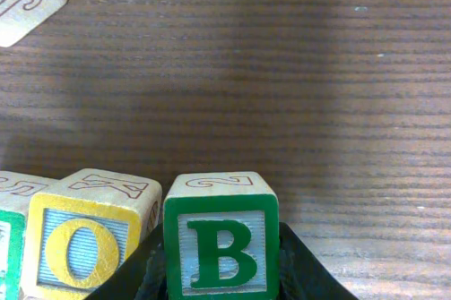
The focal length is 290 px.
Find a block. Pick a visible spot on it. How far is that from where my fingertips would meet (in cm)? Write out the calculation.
Where the fingertips would meet: pixel (213, 242), depth: about 9.5 cm
Block: pixel (221, 205), depth: about 7.7 cm
Forward = object depth - fingertip depth = 7.7 - 9.5 = -1.8 cm
Right of the fingertips: about 0.2 cm
Down from the fingertips: about -1.6 cm
Straight-line distance = sqrt(forward^2 + right^2 + down^2) = sqrt((-1.8)^2 + 0.2^2 + (-1.6)^2) = 2.4 cm
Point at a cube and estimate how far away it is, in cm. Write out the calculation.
Pixel: (93, 214)
Opposite edges: (27, 228), (138, 243)
Apparent span = sqrt((138 - 27)^2 + (243 - 228)^2) = 112 px
Physical span: about 3.0 cm
Depth = focal length * physical span / apparent span = 290 * 3.0 / 112 = 7.8 cm
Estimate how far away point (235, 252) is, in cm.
7.8
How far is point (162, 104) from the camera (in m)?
0.103
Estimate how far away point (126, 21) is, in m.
0.099
